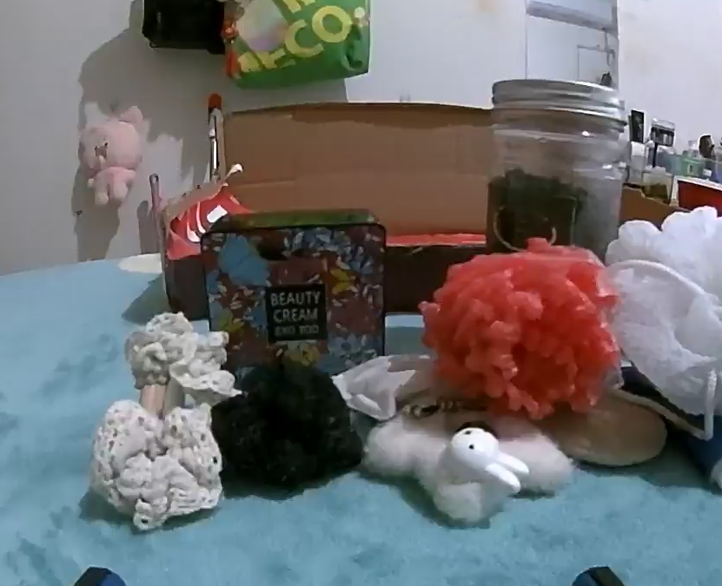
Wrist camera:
Prompt: Depth estimate for the orange pompom at pixel (520, 331), please. I need it in centimetres.
Response: 13.7 centimetres

Prompt: Where along the depth axis is the patterned tin at pixel (294, 292), counting from the camera in centimetres?
Response: 19.6 centimetres

Prompt: How distant is the orange pompom at pixel (520, 331) from the white rabbit plush at pixel (473, 470) in centimetres?
Response: 3.9 centimetres

Prompt: The white rabbit plush at pixel (473, 470) — depth in centimetres?
Response: 12.6 centimetres

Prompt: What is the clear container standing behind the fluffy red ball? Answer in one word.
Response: Jar

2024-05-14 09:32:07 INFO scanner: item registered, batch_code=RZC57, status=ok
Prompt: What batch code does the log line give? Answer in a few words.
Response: RZC57

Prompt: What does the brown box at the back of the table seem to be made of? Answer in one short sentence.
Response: It seems to be made of cardboard.

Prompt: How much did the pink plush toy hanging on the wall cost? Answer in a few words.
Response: Can't tell from the photo

